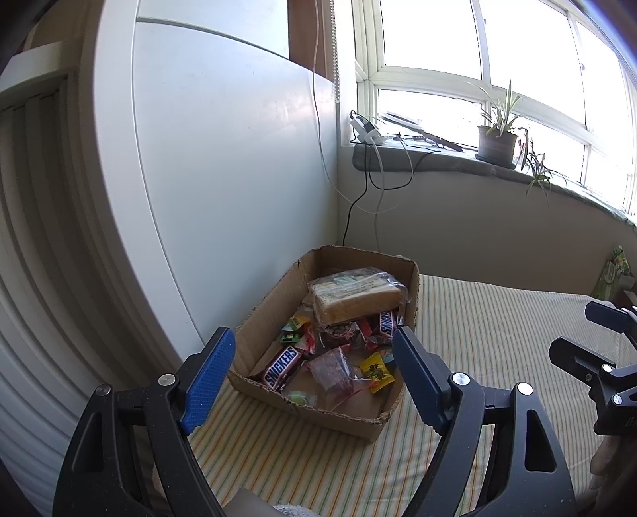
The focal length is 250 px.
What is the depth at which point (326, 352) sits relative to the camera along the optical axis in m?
0.251

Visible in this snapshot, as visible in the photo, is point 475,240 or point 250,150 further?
point 475,240

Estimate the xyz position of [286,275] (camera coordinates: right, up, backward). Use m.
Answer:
(-0.038, -0.015, -0.330)

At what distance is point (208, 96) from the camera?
0.193 meters

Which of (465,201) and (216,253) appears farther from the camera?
(465,201)

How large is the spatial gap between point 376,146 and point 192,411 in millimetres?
720

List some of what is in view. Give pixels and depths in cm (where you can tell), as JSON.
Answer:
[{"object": "white cabinet panel", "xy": [223, 191], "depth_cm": 25.9}, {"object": "green packet", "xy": [615, 273]}, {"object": "shallow cardboard box", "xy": [275, 290], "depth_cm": 30.5}]

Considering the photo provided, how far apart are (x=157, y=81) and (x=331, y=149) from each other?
537mm

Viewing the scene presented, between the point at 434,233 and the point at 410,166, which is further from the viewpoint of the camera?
the point at 434,233

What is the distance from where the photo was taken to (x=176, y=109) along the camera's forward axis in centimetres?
16.2

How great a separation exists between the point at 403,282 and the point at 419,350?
0.296m

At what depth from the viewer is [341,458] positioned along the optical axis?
17.3 centimetres

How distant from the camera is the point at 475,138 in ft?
3.463

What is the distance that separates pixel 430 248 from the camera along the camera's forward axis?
0.697 meters

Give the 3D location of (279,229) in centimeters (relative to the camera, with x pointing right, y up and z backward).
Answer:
(-5.8, 6.0, -41.1)

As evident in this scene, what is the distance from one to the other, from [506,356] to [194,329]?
40.0cm

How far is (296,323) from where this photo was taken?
0.301m

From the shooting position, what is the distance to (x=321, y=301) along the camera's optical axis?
0.288 m
